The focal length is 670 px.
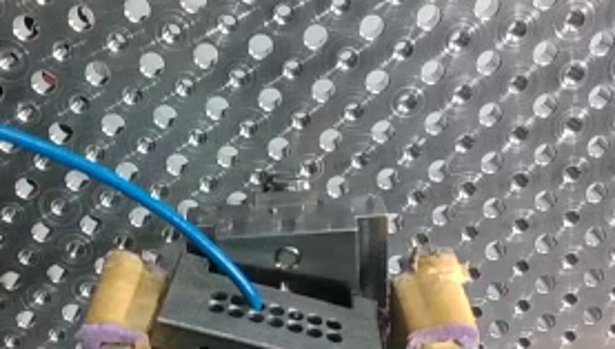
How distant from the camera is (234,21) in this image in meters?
0.234

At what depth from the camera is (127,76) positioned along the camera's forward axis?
0.239 metres

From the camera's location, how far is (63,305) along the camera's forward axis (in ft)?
0.913

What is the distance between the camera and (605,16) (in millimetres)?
243

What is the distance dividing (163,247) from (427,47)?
13.0 cm

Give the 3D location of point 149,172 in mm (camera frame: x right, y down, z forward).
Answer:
(-61, -1, 255)

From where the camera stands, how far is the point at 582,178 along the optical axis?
26.8cm

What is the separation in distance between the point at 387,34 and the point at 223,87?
62 millimetres

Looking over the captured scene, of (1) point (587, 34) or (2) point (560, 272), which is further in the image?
(2) point (560, 272)

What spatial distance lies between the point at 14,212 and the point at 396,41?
0.161 meters

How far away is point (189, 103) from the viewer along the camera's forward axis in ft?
0.804

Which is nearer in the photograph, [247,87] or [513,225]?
[247,87]

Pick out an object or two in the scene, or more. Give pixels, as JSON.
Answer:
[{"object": "grey block", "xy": [289, 312]}, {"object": "blue cable", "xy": [23, 138]}]

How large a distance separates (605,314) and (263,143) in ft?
0.548

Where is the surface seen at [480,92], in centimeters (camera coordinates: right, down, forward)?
(6.4, -3.0, 25.1)

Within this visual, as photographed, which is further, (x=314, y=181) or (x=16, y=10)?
(x=314, y=181)

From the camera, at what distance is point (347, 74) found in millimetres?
245

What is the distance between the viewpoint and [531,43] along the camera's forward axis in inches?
9.64
